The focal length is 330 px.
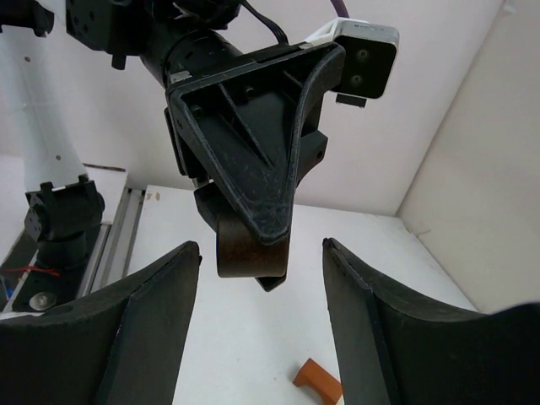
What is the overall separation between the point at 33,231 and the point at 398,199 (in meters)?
0.853

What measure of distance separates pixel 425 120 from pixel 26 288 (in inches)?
34.76

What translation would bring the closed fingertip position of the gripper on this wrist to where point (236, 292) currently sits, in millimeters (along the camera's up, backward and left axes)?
(-128, -413, 54)

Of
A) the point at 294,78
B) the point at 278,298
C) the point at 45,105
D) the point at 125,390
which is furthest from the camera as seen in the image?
the point at 278,298

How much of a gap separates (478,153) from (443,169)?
10.1 centimetres

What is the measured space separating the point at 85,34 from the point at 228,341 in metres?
0.407

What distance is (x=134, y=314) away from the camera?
81 mm

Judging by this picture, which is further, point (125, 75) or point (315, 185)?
point (315, 185)

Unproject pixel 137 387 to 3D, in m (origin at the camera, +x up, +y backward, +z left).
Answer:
(-0.045, -0.082, 0.033)

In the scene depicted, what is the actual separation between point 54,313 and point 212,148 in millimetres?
93

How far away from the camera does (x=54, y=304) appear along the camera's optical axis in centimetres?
45.1

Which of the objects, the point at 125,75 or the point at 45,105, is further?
the point at 125,75

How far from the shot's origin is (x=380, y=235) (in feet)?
2.784

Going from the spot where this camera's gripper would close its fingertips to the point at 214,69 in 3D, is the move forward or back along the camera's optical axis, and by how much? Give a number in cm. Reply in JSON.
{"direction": "forward", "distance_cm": 1.9}

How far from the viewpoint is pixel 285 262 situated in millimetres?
146

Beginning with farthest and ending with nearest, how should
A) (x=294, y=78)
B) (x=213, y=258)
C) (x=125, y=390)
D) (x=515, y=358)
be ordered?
(x=213, y=258), (x=294, y=78), (x=125, y=390), (x=515, y=358)

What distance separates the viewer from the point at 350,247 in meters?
0.768

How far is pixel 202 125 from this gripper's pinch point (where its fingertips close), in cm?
6.4

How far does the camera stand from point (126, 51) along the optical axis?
9.79 inches

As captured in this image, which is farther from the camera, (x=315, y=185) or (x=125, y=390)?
(x=315, y=185)

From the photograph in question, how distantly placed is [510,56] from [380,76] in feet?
2.186

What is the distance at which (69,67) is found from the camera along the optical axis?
2.086 ft

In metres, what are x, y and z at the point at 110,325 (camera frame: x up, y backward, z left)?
(-0.025, -0.069, 0.034)

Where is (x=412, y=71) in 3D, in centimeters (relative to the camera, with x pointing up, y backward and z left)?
(30.6, -75.9, -32.2)

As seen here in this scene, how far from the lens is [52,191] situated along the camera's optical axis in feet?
1.392

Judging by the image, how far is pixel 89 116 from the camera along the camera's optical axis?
2.272ft

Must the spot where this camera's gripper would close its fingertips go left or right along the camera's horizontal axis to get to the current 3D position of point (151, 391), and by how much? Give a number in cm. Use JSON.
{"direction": "left", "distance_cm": 2.8}
